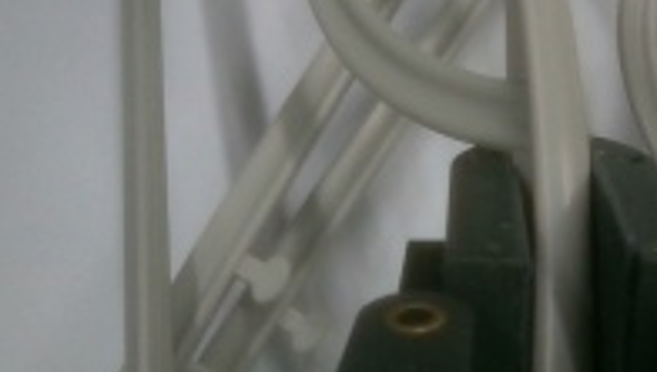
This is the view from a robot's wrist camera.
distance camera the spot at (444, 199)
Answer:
18.7 cm
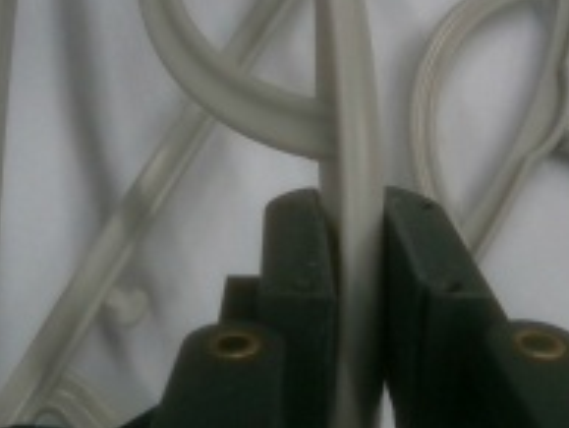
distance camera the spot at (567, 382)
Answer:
6.2 cm
